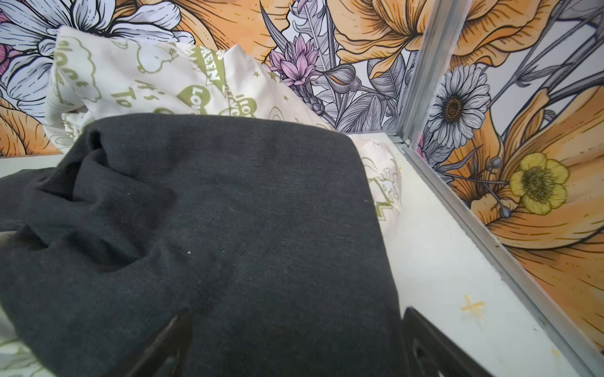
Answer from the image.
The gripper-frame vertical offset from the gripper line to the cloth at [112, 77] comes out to 4in up.
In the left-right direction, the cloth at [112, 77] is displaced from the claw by 5in to the left.
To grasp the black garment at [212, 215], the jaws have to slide left.
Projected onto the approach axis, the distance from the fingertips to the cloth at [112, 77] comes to 4in.
